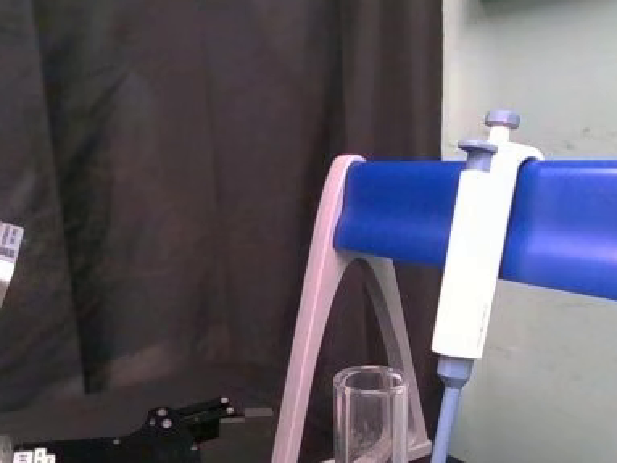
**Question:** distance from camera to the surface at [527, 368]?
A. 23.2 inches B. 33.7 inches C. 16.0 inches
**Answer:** B. 33.7 inches

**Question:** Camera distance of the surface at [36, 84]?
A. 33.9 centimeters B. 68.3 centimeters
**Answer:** B. 68.3 centimeters

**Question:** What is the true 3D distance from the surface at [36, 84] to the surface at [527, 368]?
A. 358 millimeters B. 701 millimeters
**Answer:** B. 701 millimeters

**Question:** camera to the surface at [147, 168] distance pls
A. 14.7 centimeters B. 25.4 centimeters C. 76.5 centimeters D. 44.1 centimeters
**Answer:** C. 76.5 centimeters

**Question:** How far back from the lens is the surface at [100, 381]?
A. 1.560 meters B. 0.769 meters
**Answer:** B. 0.769 meters

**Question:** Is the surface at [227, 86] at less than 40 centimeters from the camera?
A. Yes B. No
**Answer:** B. No

